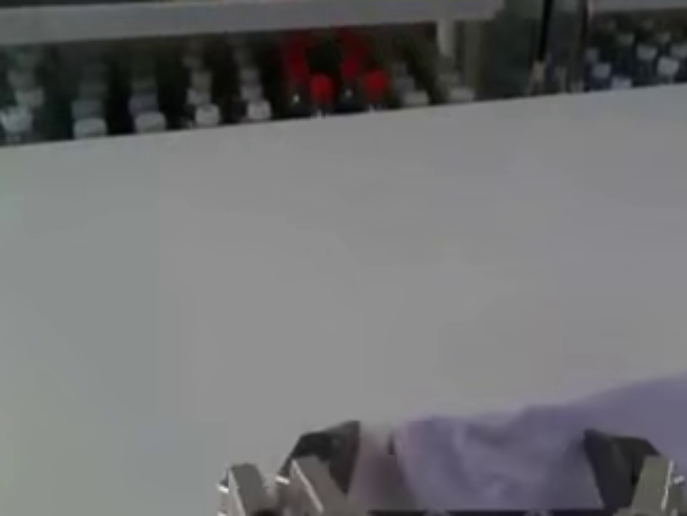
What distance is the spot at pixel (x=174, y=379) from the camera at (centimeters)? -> 25.5 cm, roughly.
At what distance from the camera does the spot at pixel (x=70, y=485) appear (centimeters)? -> Depth: 22.1 cm.
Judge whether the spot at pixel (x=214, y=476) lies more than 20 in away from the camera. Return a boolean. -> False
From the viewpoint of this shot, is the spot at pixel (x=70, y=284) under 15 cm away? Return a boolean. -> False
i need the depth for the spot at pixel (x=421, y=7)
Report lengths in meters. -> It's about 0.910 m away.
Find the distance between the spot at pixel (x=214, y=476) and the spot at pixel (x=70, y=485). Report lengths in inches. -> Close to 1.7 in.
